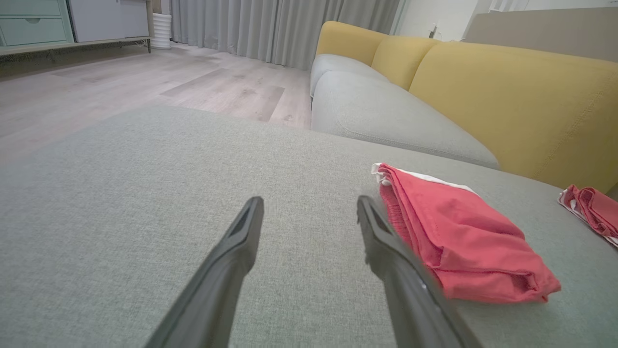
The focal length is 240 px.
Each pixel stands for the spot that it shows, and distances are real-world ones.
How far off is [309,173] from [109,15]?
254.6 cm

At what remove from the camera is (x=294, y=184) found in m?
0.297

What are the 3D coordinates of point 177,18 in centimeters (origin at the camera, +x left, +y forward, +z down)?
(181.9, 318.0, -230.7)

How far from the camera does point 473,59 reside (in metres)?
1.025

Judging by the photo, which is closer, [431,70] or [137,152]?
[137,152]

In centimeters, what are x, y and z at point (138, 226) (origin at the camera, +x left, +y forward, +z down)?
(15.2, 20.8, 3.8)

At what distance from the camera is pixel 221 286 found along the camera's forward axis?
0.065m

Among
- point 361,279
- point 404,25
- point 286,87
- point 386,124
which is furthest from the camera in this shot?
point 404,25

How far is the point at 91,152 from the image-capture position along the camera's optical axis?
0.287 meters

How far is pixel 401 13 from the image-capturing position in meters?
2.918

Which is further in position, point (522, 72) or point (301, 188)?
point (522, 72)

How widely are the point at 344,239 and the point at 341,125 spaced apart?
519mm

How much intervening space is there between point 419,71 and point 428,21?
1.132 metres

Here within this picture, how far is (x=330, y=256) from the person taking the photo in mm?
221

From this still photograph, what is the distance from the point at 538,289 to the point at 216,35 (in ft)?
13.484

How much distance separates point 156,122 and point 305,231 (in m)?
0.327

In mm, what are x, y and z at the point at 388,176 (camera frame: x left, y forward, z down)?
(-89, 265, -9)

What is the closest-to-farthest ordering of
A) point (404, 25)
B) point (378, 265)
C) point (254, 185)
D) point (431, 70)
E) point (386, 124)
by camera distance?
1. point (378, 265)
2. point (254, 185)
3. point (386, 124)
4. point (431, 70)
5. point (404, 25)

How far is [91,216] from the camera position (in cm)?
20.7

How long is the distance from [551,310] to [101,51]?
3194 mm

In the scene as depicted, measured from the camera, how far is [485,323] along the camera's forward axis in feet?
0.658

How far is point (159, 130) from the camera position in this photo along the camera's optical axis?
0.361 meters

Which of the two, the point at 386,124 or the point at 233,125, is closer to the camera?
the point at 233,125
